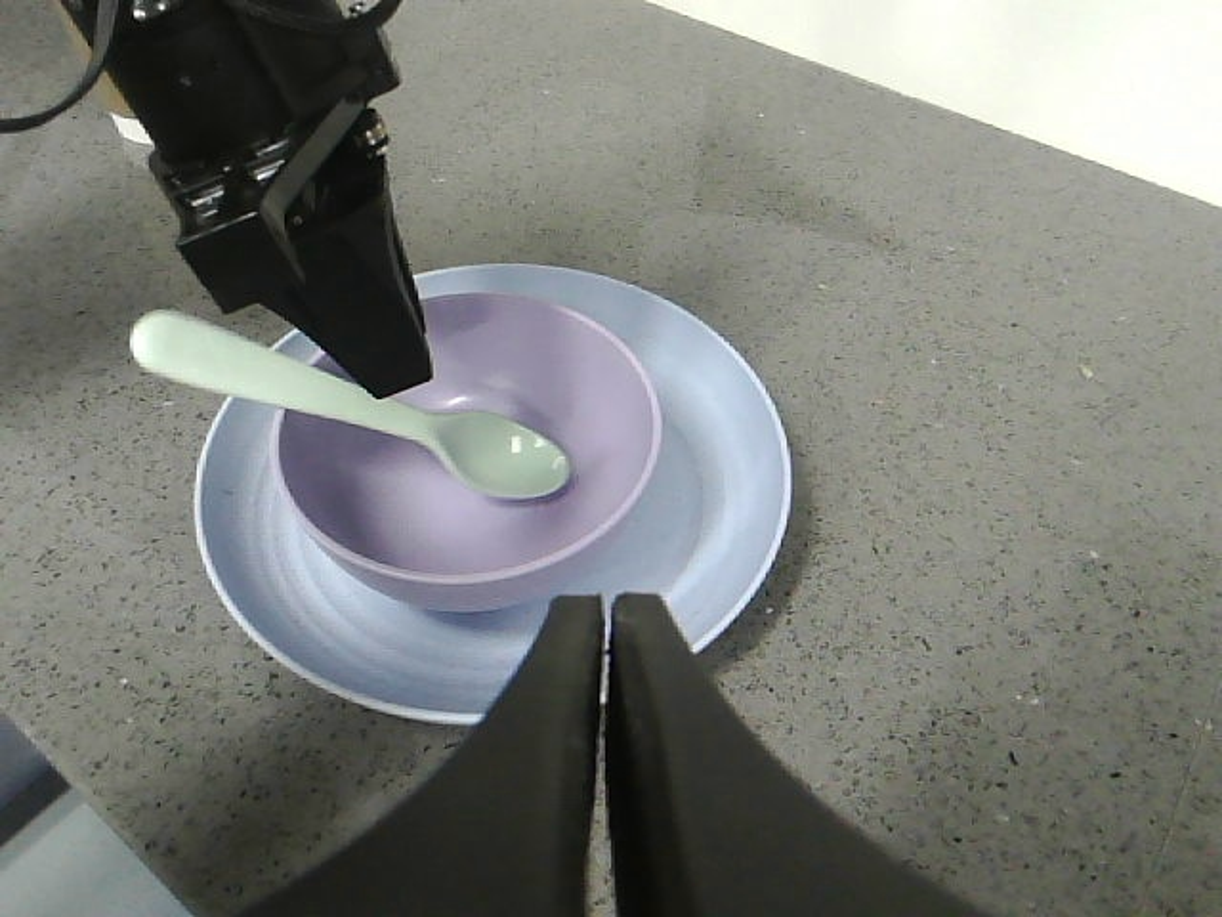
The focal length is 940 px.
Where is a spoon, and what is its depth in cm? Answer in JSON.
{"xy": [499, 457], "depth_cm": 36.3}
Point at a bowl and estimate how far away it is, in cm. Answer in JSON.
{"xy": [440, 545], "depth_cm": 36.0}
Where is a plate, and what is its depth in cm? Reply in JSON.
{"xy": [697, 543], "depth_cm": 37.1}
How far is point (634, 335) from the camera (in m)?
0.432
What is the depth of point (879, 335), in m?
0.470
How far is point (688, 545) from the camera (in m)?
0.371
